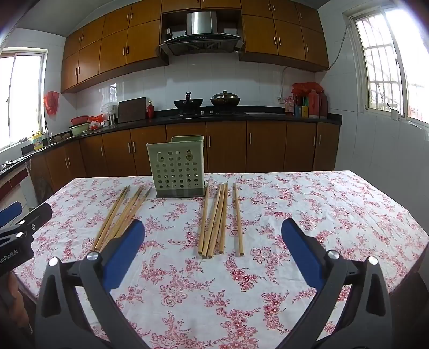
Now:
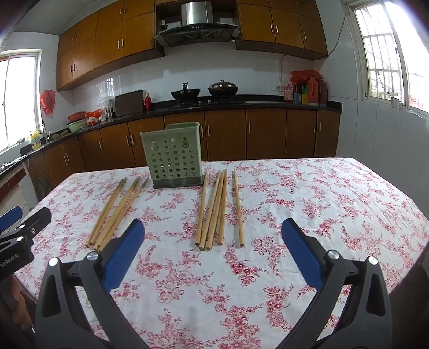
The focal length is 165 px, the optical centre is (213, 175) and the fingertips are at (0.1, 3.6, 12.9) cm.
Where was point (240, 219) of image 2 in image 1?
[240, 230]
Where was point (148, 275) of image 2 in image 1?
[153, 280]
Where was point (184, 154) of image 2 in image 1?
[187, 166]
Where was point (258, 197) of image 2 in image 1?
[257, 209]
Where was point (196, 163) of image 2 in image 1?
[199, 175]
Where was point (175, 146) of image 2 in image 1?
[180, 158]
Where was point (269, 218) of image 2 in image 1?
[268, 229]
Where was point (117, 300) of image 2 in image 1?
[122, 303]
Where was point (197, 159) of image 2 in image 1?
[200, 171]
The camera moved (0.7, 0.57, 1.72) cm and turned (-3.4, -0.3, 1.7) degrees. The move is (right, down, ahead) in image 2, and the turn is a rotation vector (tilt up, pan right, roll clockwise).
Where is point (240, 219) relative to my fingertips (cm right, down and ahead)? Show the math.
Match in image 1: (240, 230)
Lens distortion: small
With the camera's turn undone = (240, 230) rotated by (3.4, 0.3, -1.7) degrees = (242, 219)
Shift in x = 242 − 240 = 2 px, too small to triangulate
Depth by eye ≈ 27.3 cm
Right of the camera ≈ 4.6 cm
Down from the camera ≈ 7.5 cm
From the fingertips = (right, down, depth) − fingertips = (4.6, 7.5, 27.3) − (0.1, 3.6, 12.9) = (4.5, 3.9, 14.4) cm
If I closed now, would that point be between the fingertips? no
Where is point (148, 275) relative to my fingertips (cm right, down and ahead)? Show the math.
Match in image 1: (153, 280)
Lens distortion: noticeable, but triangulation still works here
With the camera's turn undone = (153, 280) rotated by (3.4, 0.3, -1.7) degrees = (159, 268)
Shift in x = 159 − 148 = 11 px
Pixels from centre = 159 − 213 = -54 px
Depth = (focal length × move right − pixels from centre × move ahead) / shift = (165 × 0.7 − (-54) × 1.72) / 11 = (115.5 − (-92.88)) / 11 = 208.38 / 11 = 18.9 cm
Right of the camera ≈ -9.2 cm
Down from the camera ≈ 14.3 cm
From the fingertips = (right, down, depth) − fingertips = (-9.2, 14.3, 18.9) − (0.1, 3.6, 12.9) = (-9.3, 10.7, 6.0) cm
If I closed now, would that point be between the fingertips? no
